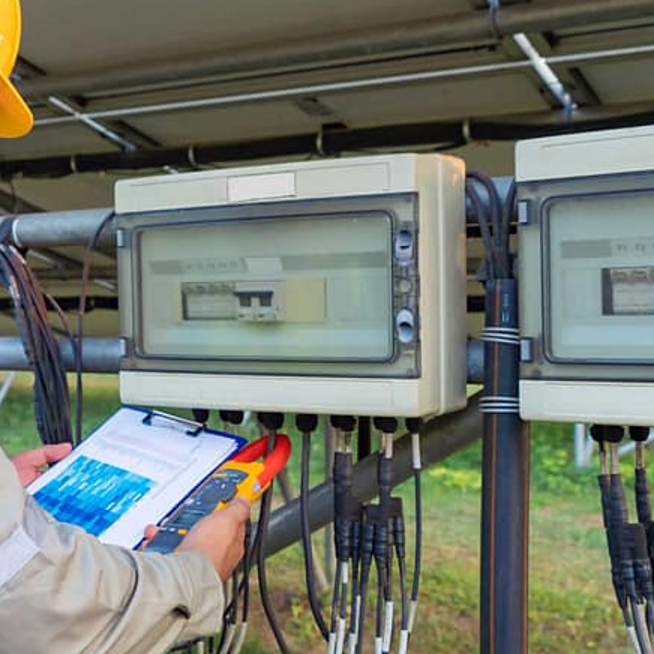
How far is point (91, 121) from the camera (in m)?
3.148
